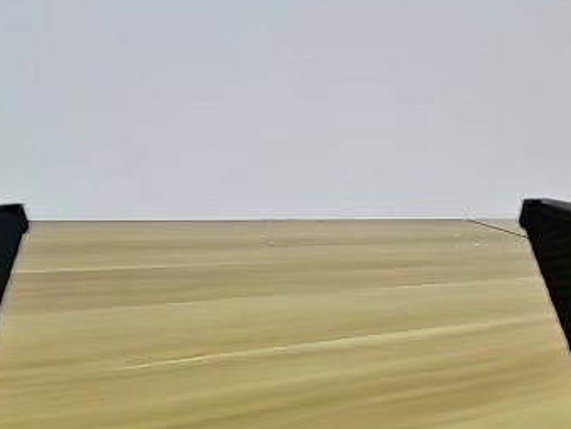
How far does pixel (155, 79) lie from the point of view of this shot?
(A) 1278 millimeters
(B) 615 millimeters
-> B
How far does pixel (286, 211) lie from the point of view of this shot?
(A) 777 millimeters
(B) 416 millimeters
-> A
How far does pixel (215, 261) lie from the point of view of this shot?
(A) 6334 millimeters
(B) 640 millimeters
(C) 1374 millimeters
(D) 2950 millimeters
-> B
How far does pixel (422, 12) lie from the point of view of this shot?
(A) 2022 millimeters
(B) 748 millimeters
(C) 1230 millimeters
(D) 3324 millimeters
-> B
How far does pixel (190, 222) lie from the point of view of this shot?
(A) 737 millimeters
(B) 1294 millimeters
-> A
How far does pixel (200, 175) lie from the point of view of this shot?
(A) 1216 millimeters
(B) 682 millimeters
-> B
